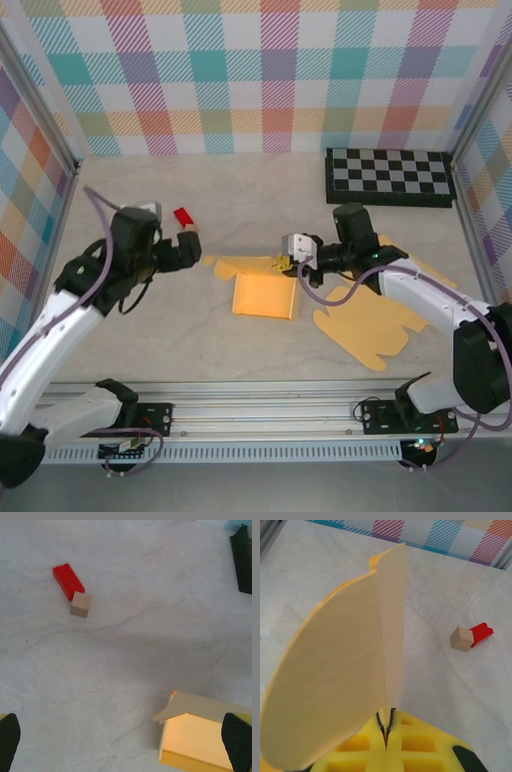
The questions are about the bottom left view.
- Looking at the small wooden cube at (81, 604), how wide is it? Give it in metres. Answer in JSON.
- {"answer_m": 0.030}
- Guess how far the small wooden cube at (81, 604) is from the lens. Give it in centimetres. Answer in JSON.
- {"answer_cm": 34.6}
